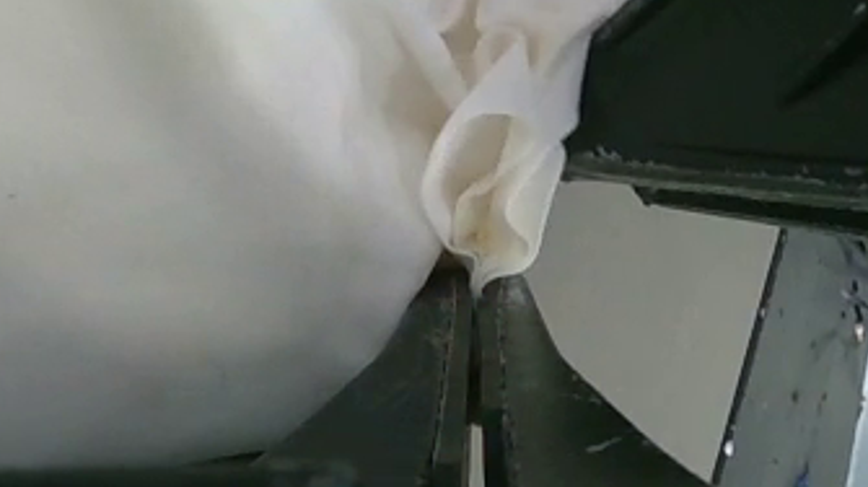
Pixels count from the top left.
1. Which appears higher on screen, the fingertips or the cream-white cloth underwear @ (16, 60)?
the cream-white cloth underwear @ (16, 60)
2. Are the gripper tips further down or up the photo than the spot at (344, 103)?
down
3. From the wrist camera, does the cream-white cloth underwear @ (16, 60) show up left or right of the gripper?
left
